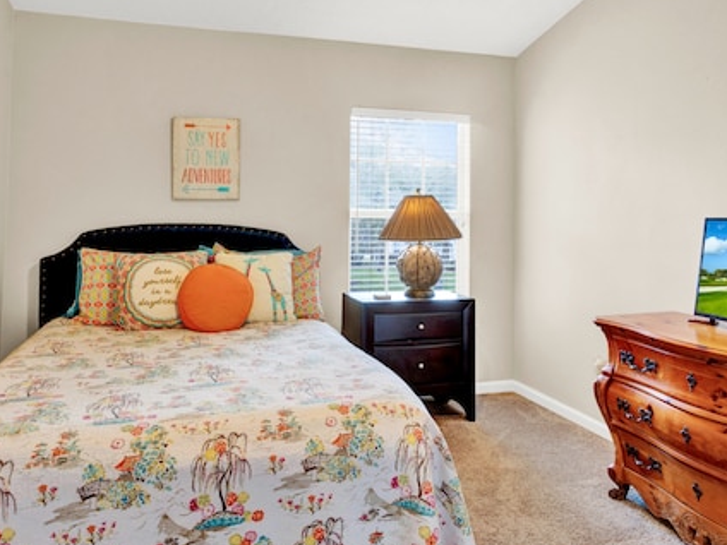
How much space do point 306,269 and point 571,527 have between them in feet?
5.88

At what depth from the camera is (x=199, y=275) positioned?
2633 millimetres

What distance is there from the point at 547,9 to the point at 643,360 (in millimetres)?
2243

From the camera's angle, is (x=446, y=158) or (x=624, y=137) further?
(x=446, y=158)

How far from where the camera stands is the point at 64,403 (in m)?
1.51

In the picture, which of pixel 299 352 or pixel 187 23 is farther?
pixel 187 23

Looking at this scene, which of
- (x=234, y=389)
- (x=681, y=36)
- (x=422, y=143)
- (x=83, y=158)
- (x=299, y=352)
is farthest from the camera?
(x=422, y=143)

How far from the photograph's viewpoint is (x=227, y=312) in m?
2.59

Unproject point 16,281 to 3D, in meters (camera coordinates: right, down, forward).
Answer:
(-1.99, 0.05, 3.09)

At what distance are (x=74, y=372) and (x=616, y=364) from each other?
210cm

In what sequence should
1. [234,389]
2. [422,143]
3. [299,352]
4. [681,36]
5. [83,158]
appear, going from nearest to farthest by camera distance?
1. [234,389]
2. [299,352]
3. [681,36]
4. [83,158]
5. [422,143]

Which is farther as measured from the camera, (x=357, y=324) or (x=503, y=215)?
(x=503, y=215)

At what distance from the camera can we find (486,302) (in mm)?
3914

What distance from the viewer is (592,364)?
3.21 m

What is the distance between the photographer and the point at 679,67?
2.61 m

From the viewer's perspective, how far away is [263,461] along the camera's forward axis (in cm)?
138

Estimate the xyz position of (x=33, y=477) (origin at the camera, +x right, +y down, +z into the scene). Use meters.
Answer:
(-0.74, 0.45, 1.22)

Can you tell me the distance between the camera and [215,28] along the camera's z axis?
3.28 metres

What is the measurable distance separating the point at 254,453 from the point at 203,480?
0.13 meters

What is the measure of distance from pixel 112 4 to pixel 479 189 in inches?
101

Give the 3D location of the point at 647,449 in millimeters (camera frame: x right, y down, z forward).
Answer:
(1122, 699, 2228)

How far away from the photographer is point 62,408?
146 cm

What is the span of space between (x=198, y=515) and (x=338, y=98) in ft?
9.27
